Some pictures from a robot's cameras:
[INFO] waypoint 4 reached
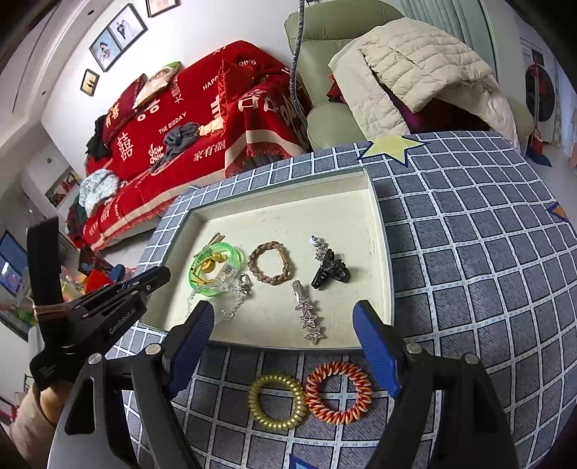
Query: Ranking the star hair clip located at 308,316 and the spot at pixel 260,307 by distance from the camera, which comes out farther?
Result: Probably the spot at pixel 260,307.
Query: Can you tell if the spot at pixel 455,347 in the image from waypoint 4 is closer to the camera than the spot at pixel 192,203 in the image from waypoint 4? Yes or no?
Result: Yes.
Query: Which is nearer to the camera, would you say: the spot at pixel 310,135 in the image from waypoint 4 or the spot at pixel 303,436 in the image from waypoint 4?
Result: Pretty sure it's the spot at pixel 303,436 in the image from waypoint 4.
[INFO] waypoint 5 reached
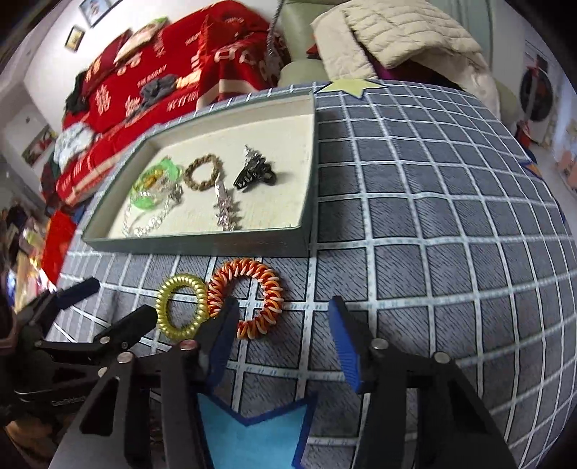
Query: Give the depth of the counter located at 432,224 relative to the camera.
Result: I'd say 5.5 in.
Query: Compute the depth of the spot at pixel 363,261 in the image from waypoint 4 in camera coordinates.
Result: 8.5 in from the camera.
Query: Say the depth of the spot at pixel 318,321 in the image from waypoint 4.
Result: The camera is 7.6 in from the spot at pixel 318,321 in the image from waypoint 4.
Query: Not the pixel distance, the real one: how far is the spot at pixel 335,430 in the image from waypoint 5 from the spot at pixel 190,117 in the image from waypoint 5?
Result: 20.2 in or so.
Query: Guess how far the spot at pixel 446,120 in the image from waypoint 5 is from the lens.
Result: Close to 7.8 in.
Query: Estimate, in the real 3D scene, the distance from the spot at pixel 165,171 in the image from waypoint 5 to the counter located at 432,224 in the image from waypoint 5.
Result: Somewhere around 12.0 in.
